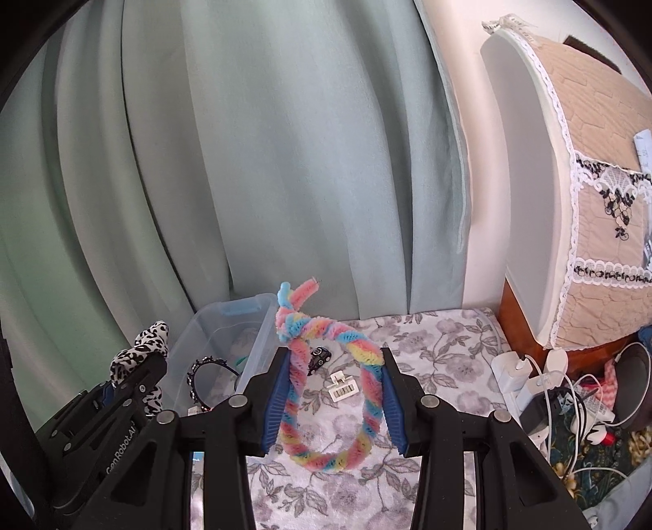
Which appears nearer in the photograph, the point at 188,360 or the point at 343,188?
the point at 343,188

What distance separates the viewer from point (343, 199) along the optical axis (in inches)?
15.43

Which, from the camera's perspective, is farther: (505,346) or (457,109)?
(505,346)

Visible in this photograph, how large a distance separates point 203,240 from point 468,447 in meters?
0.532

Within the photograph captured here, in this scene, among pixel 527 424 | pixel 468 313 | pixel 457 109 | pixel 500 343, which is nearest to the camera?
pixel 527 424

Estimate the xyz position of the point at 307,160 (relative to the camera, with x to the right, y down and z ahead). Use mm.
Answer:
(-40, -199, 365)

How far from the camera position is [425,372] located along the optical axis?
426 millimetres

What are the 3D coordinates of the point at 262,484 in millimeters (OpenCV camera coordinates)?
(-114, 326, 304)

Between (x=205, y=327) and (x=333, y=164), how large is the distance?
1.409ft

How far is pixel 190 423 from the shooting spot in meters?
0.065

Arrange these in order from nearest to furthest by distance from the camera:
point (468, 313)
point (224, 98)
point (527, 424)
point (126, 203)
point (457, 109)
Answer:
point (527, 424), point (457, 109), point (224, 98), point (126, 203), point (468, 313)

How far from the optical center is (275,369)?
0.313ft

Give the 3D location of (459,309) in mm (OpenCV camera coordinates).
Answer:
(303, 56, 541)

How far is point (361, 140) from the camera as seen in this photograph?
12.84 inches

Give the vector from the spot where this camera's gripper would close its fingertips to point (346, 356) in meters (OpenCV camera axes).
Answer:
(0.030, 0.114, 0.386)

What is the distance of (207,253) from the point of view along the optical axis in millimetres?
485

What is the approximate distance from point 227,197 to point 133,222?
0.641 ft

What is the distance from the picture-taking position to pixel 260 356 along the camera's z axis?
0.354m

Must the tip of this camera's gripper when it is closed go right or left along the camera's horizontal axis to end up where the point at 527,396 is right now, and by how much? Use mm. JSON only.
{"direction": "right", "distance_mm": 282}

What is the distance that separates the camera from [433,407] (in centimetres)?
7.0

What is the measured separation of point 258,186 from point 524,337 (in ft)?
1.758

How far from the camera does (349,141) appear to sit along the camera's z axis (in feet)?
1.083

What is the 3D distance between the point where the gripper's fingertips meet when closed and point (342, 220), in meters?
0.330

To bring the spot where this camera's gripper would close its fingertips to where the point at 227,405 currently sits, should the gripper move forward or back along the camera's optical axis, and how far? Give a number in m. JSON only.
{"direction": "back", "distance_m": 0.058}

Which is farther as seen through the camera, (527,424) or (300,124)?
(300,124)

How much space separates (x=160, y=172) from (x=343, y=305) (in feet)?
1.598

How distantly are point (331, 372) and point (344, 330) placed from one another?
1.325 feet
